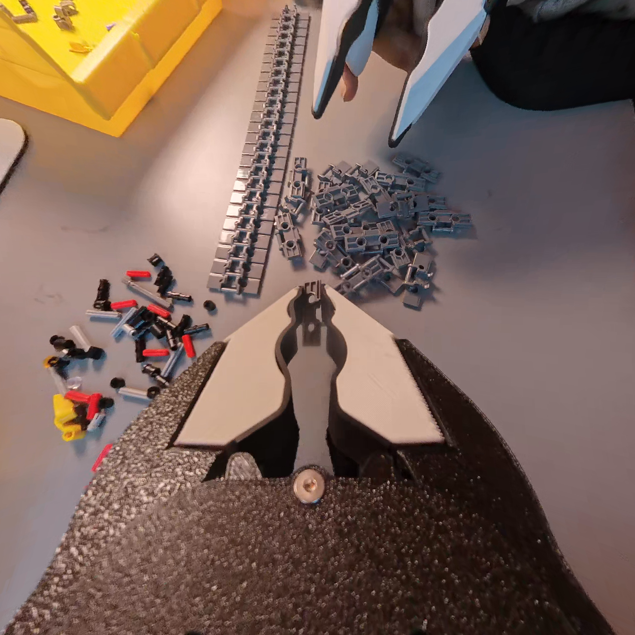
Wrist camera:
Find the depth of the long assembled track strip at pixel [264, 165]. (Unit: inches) 8.4 inches.
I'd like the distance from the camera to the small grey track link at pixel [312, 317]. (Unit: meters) 0.185 meters.
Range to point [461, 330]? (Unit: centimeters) 17.8 centimeters.
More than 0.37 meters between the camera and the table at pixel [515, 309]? No.
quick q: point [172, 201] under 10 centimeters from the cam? No.
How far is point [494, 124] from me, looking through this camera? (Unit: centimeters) 22.2 centimeters.
